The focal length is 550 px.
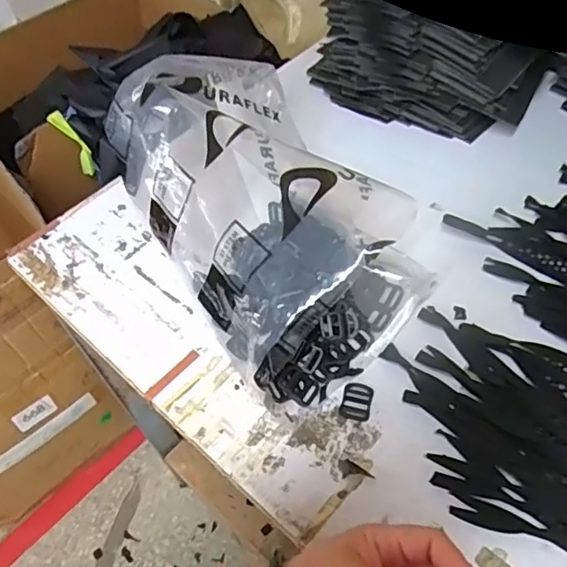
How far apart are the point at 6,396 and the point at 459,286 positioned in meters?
0.76

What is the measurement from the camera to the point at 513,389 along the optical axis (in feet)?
1.56

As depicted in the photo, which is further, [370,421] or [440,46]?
[440,46]

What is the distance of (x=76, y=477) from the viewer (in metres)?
1.17

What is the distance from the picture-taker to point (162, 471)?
1210 millimetres

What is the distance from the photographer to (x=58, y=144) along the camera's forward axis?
103.3cm

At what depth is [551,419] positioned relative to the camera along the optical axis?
45.3cm

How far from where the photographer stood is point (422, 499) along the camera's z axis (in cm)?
44.0

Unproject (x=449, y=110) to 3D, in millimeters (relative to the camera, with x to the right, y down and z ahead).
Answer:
(199, -207, 662)

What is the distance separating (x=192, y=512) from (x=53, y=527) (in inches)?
11.45

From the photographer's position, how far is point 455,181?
25.40 inches

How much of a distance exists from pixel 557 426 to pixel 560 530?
8.0cm

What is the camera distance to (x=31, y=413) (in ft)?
3.21

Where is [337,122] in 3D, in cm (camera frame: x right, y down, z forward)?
(6.9, -20.6, 71.0)

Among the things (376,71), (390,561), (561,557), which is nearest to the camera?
(390,561)

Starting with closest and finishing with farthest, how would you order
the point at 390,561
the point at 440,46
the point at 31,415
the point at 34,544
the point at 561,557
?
the point at 390,561
the point at 561,557
the point at 440,46
the point at 31,415
the point at 34,544

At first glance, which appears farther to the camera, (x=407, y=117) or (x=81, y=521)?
(x=81, y=521)

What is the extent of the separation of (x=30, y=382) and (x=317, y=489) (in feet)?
2.20

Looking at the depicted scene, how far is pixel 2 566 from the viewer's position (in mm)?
1112

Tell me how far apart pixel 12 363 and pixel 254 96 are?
23.79 inches

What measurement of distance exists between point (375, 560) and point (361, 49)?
559mm

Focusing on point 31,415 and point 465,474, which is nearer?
point 465,474

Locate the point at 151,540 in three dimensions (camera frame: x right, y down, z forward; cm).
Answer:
(-26.8, 52.4, 112.6)
